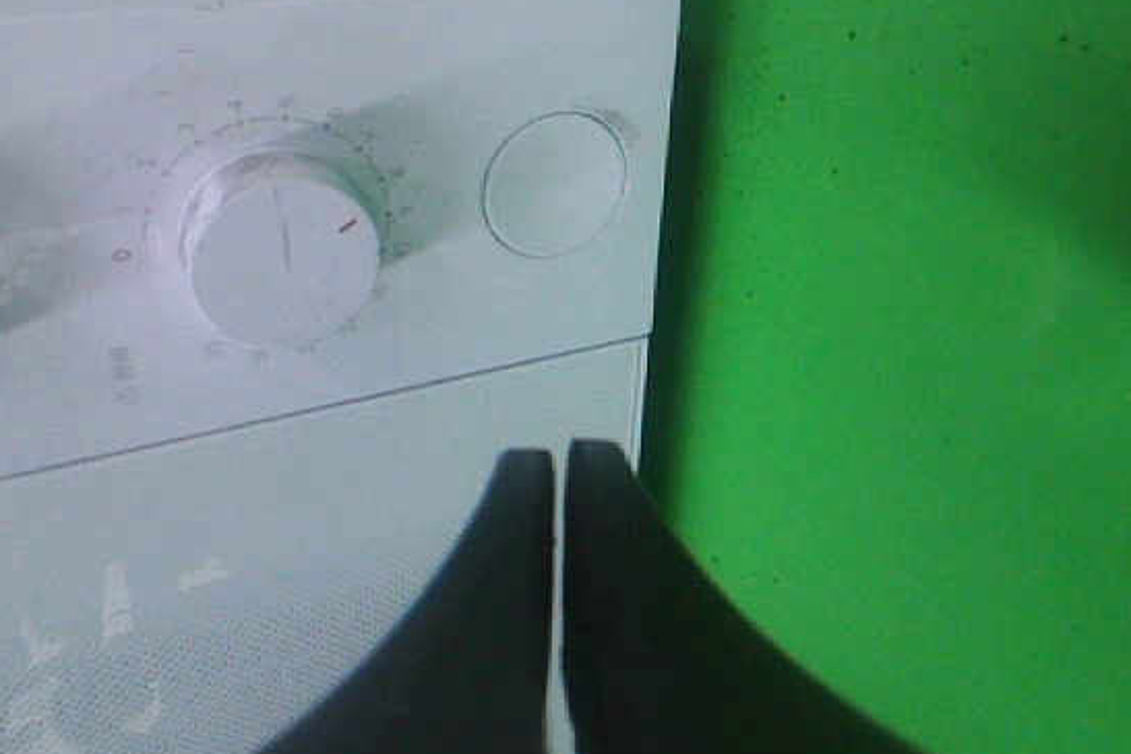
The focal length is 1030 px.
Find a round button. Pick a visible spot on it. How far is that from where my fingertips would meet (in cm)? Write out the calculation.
Where the fingertips would meet: pixel (543, 518), depth ≈ 12.0 cm
Round button: pixel (555, 180), depth ≈ 23.1 cm
Ahead = object depth − fingertip depth = 23.1 − 12.0 = 11.1 cm
Right of the fingertips ≈ 0.3 cm
Down from the fingertips ≈ -4.7 cm
Distance = √(ahead² + right² + down²) = √(11.1² + 0.3² + (-4.7)²) = 12.1 cm
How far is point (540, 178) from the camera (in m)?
0.229
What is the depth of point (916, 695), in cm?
20.9
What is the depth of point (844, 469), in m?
0.221
